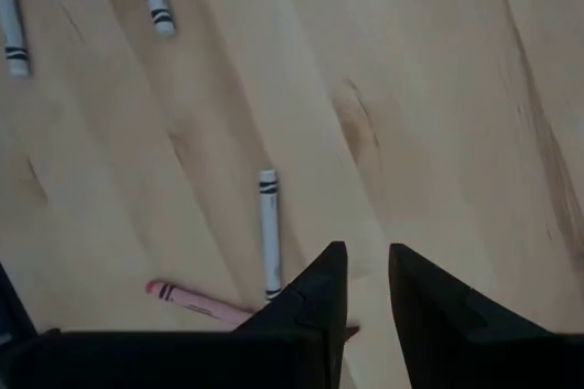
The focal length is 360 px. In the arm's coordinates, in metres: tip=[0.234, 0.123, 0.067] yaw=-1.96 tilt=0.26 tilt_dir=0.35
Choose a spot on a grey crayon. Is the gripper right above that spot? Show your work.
Grey crayon: pixel (269, 228)
Where the gripper would land: (384, 203)
Offset right in the picture: about -0.061 m
Offset up in the picture: about -0.015 m
Picture right, in the arm's axes = (cos(yaw), sin(yaw)) = (cos(-1.96), sin(-1.96)) = (-0.379, -0.925)
Picture up, in the arm's axes = (-sin(yaw), cos(yaw)) = (0.925, -0.379)
Move = offset right * picture right + offset up * picture up = -0.061 * (-0.379, -0.925) + (-0.015) * (0.925, -0.379) = (0.009, 0.062) m
Goal = tip + move = (0.234, 0.123) + (0.009, 0.062) = (0.243, 0.185) m
Length of the move = sqrt(0.009^2 + 0.062^2) = 0.063 m
Lined up (within 0.02 m)? 0.063 >= 0.02, so no
